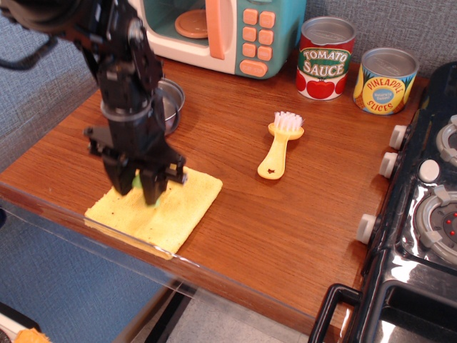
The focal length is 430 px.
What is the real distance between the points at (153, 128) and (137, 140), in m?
0.02
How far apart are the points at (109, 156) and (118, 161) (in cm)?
0.9
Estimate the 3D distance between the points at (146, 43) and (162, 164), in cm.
11.3
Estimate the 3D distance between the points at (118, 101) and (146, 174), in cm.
7.3
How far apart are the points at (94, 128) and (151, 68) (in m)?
0.10
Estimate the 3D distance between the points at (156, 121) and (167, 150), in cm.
2.7
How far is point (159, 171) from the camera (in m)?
0.39
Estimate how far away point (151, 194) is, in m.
0.40
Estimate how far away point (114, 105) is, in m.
0.34
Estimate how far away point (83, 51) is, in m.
0.31
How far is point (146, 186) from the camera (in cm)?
39.2
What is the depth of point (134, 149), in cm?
36.8
